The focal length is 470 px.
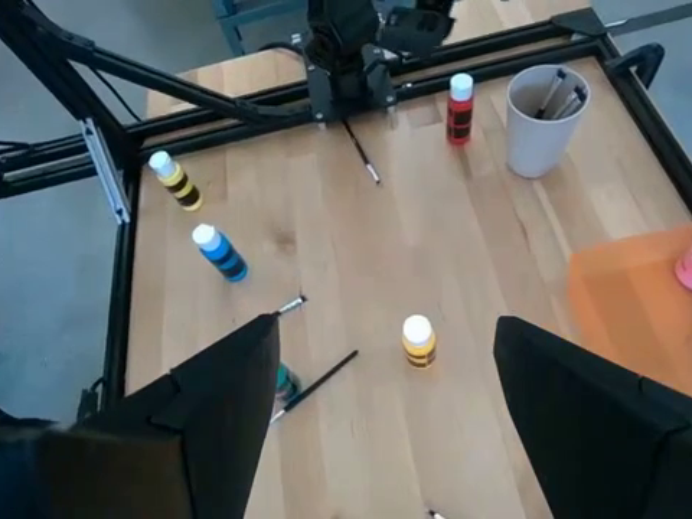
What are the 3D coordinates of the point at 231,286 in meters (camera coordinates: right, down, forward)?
(-0.150, 0.034, 0.613)

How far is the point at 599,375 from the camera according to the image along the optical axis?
0.243 feet

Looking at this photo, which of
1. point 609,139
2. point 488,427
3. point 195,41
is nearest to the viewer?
point 488,427

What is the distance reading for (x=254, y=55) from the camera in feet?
2.66

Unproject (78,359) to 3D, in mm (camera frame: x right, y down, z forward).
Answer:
(-878, 328, 1534)

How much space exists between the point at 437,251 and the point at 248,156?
1.066 ft

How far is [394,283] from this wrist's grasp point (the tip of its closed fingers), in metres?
0.47

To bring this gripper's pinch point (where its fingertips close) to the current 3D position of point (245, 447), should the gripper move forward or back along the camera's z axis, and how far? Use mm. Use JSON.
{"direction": "back", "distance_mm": 27}

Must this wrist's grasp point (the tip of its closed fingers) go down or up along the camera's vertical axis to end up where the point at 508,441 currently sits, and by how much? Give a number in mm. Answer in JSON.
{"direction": "down", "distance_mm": 168}

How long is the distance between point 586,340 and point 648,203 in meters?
0.20

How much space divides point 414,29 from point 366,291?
0.971 feet

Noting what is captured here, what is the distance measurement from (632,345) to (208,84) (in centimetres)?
73.1

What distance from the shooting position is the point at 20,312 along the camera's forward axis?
65.32 inches

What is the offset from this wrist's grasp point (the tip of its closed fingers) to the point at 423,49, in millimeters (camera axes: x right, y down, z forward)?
(59, -208, 312)

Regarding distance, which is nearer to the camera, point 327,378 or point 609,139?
point 327,378

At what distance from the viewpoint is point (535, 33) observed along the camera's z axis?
27.72 inches

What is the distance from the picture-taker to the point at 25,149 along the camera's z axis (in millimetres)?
778

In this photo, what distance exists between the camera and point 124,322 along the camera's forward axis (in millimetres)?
615

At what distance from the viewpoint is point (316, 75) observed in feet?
2.39

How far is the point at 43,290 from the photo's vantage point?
168.5 cm

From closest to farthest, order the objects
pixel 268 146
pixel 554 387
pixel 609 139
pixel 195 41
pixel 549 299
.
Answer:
pixel 554 387 < pixel 549 299 < pixel 609 139 < pixel 268 146 < pixel 195 41

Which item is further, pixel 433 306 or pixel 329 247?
pixel 329 247

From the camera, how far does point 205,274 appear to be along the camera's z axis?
62.8cm

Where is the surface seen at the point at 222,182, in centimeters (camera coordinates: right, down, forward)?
(-18.3, -11.5, 69.7)

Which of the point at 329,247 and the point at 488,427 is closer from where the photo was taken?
the point at 488,427

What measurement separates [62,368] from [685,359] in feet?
5.48

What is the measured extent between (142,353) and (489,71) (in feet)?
2.04
